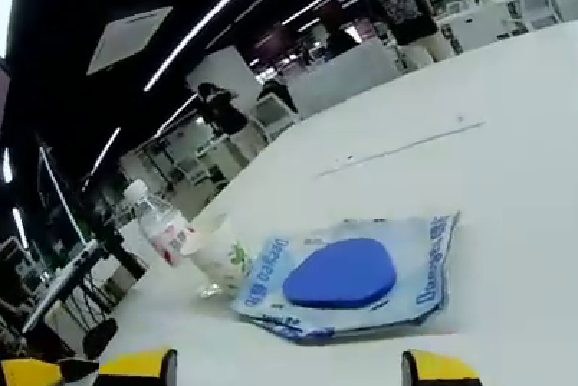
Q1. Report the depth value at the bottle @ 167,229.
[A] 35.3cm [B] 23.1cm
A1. [A]

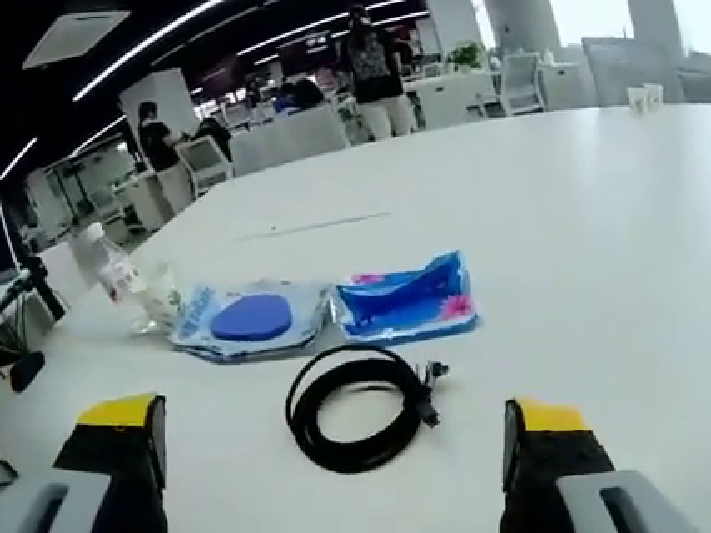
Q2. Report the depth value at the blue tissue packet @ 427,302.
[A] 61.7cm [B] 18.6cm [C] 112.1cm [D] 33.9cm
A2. [D]

